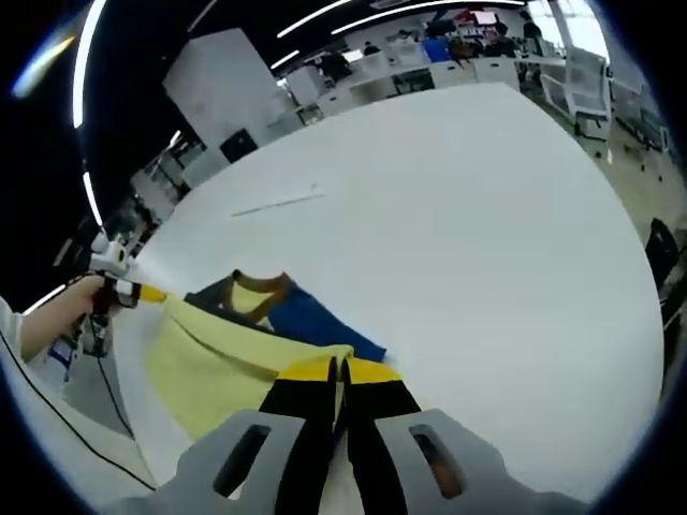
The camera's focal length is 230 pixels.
The spot at pixel column 322, row 276 lies at roughly 241 mm from the camera.
Between the spot at pixel column 268, row 234 and the spot at pixel column 202, row 102, the one that comes first in depth is the spot at pixel column 268, row 234.
The camera depth at the spot at pixel column 269, row 85 is 2538 mm.
From the lens, the spot at pixel column 287, row 277 is about 239 mm away.
